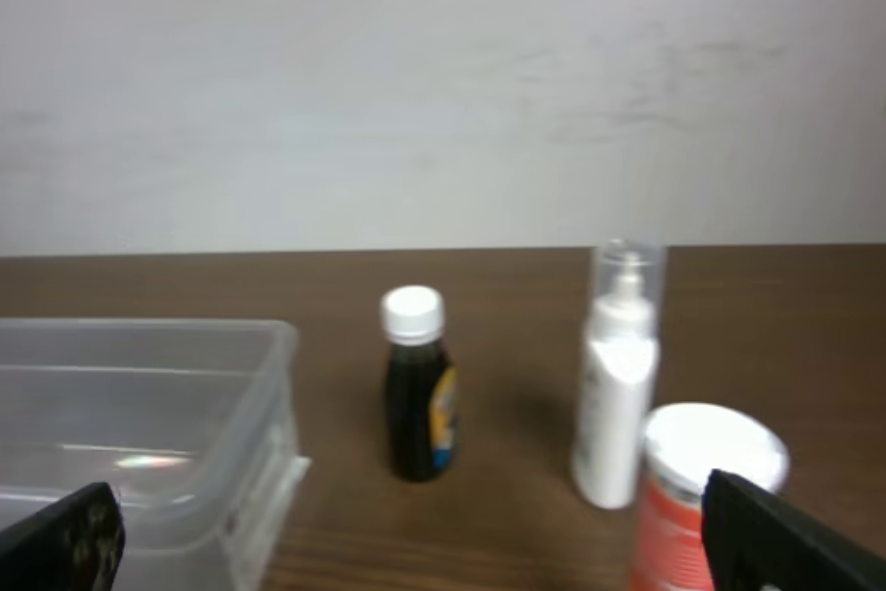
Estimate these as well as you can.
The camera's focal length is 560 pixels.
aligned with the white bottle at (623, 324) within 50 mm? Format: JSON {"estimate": false}
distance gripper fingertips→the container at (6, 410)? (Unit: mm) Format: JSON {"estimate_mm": 381}
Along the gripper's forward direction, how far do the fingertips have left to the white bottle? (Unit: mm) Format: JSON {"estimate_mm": 159}
